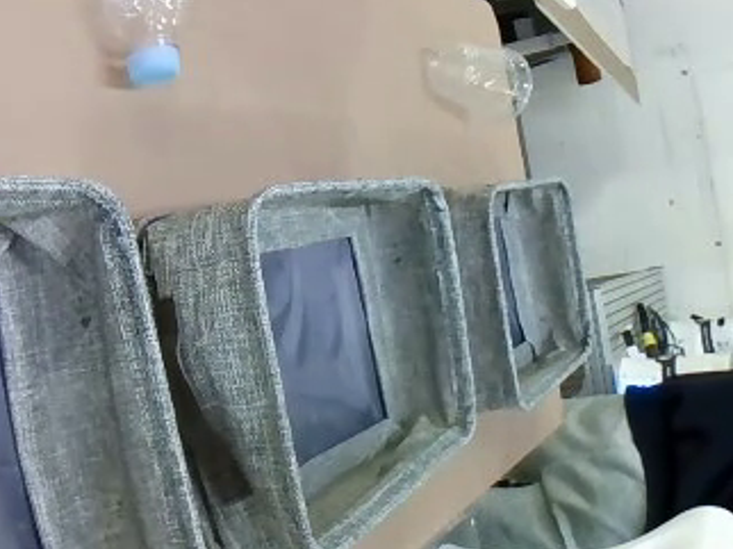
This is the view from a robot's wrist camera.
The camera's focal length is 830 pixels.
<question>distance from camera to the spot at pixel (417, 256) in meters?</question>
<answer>From the viewpoint of this photo, the spot at pixel (417, 256) is 0.703 meters away.</answer>
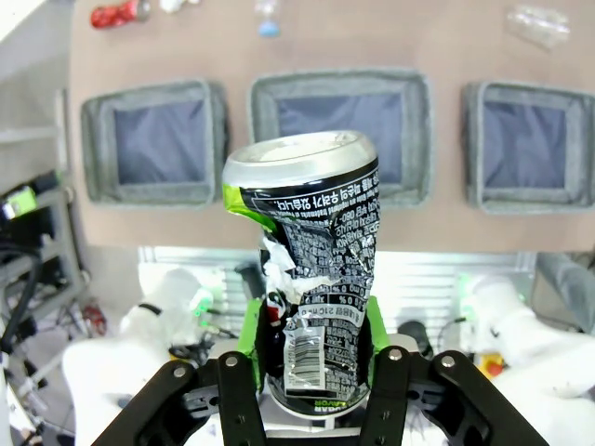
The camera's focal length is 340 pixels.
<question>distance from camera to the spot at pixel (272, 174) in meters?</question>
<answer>From the viewpoint of this photo, the spot at pixel (272, 174) is 0.095 meters away.</answer>
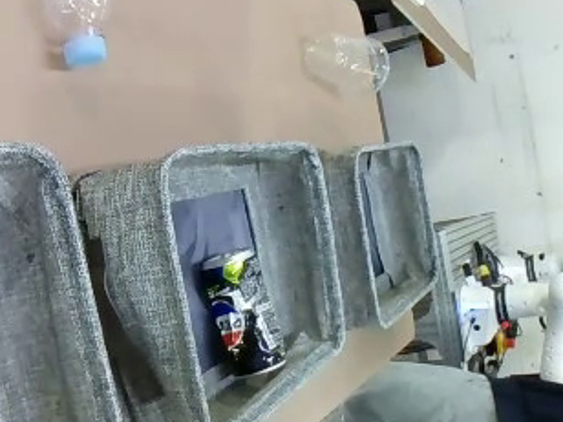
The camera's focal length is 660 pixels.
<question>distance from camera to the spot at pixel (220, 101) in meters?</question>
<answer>From the viewpoint of this photo, the spot at pixel (220, 101) is 0.692 meters away.</answer>
